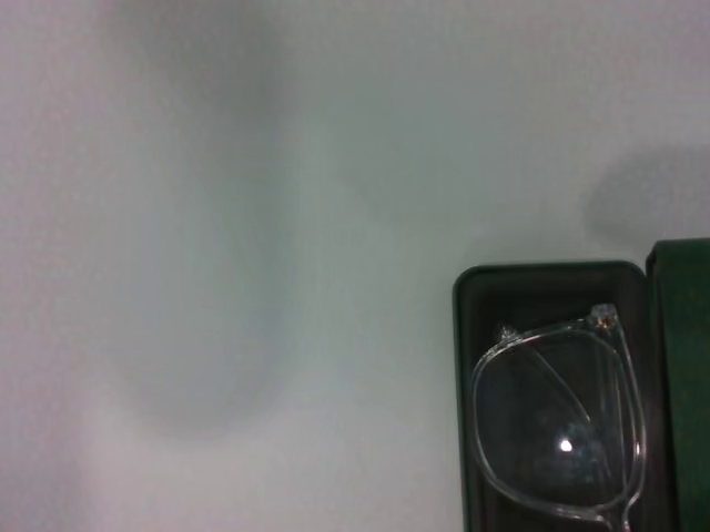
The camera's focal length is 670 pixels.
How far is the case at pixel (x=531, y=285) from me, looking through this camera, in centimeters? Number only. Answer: 23.0
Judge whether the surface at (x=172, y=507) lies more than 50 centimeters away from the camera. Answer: no
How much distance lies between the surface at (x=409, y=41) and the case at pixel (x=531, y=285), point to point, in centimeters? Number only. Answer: 10.3
